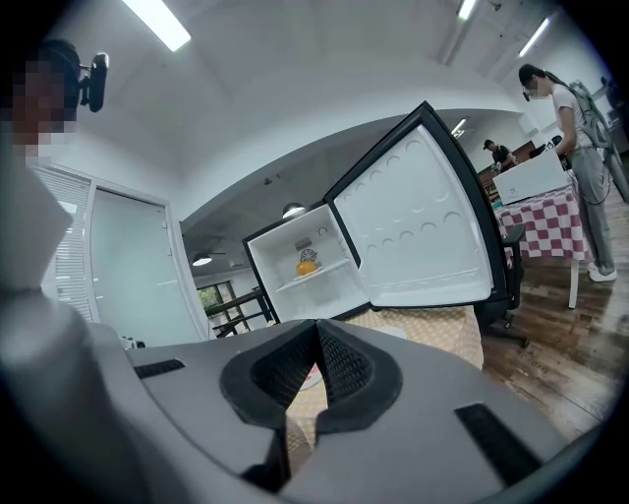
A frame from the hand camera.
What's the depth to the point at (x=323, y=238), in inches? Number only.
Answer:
30.9
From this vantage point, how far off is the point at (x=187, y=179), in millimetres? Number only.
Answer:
1603
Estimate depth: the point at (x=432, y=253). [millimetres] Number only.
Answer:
301
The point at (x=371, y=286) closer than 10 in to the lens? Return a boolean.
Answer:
false
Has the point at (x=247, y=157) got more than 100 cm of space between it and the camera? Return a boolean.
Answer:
true
